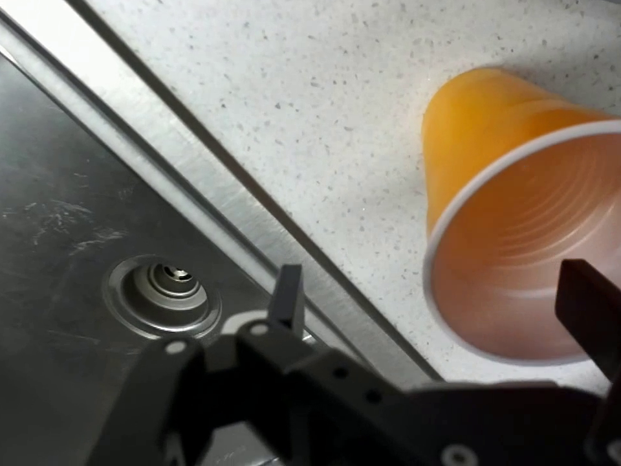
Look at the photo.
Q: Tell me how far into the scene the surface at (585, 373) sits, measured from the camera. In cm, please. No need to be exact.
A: 34
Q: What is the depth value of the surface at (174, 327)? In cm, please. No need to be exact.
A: 35
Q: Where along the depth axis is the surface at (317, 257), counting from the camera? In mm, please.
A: 299
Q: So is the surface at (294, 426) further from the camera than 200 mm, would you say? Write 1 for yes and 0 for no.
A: 0
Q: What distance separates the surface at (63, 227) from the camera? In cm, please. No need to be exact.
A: 30
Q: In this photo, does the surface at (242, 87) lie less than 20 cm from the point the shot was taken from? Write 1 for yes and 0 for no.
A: 0
